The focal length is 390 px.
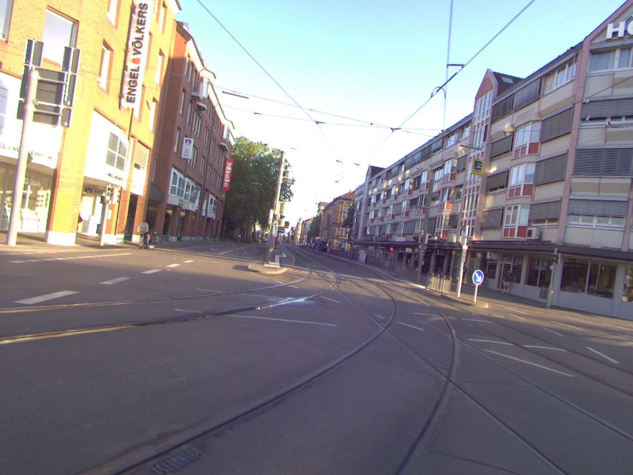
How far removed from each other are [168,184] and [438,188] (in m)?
29.4

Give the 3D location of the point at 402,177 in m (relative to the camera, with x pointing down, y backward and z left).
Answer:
(-8.78, -59.00, -13.10)

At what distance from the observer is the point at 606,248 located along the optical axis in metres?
22.4

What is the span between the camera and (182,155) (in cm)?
3637

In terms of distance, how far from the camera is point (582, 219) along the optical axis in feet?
76.8

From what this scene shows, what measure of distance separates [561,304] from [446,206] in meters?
19.3

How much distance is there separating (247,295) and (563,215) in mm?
22067

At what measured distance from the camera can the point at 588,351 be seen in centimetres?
884

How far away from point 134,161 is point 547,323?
80.7 feet

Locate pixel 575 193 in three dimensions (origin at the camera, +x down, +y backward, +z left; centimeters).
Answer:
(-262, -2366, -1619)

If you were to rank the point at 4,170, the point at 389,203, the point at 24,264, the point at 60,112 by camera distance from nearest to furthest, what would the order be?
the point at 24,264 < the point at 60,112 < the point at 4,170 < the point at 389,203

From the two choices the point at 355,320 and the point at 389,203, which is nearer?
the point at 355,320

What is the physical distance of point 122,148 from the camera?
2268cm

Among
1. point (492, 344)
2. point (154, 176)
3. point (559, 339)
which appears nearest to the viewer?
point (492, 344)

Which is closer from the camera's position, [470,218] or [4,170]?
[4,170]

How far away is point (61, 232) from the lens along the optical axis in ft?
61.4

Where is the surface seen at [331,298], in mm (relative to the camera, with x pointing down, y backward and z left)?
(1793, -11920, -469)

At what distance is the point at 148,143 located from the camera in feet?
91.8

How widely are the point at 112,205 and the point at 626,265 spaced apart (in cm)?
3059

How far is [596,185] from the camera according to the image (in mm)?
22813

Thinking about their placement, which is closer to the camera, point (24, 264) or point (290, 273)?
point (24, 264)

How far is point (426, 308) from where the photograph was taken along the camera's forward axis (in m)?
12.7

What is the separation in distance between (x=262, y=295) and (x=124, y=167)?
16.7 metres
